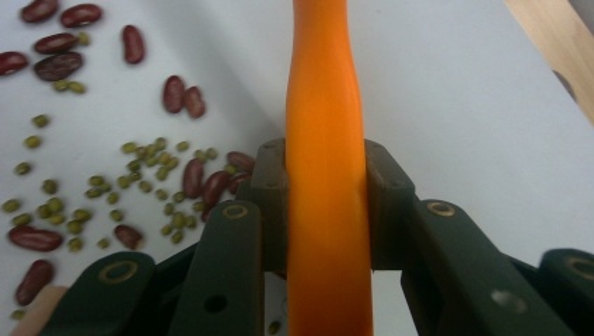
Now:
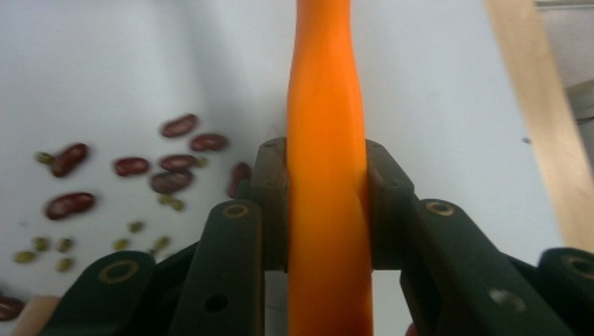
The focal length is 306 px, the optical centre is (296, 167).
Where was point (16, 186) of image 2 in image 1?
out of view
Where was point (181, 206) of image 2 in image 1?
[82, 89]
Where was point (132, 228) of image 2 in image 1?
[38, 125]
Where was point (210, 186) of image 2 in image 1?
[106, 62]
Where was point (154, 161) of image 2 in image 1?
[30, 54]
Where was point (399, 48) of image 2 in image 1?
out of view
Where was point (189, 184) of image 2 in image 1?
[80, 64]
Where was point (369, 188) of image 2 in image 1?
on the gripper
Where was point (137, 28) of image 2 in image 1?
out of view
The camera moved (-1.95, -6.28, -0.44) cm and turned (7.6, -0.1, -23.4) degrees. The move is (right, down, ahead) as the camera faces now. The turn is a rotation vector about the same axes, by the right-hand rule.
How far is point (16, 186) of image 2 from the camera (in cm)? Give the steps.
Match in image 1: out of view, so can't triangulate
Depth by eye ≈ 11.1 cm
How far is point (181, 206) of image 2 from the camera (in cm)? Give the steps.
Match in image 1: (82, 89)
Lens distortion: small
Without the rotation = (82, 89) rotated by (-7.6, 0.1, 23.4) degrees = (130, 56)
Disparity in y = 56 − 206 = -150 px
Pixels from centre = 56 − 167 = -111 px
Depth = (focal length × move down − pixels from centre × move ahead) ÷ disparity = (306 × (-6.28) − (-111) × (-0.44)) ÷ (-150) = (-1921.68 − 48.84) ÷ (-150) = -1970.52 ÷ (-150) = 13.1 cm
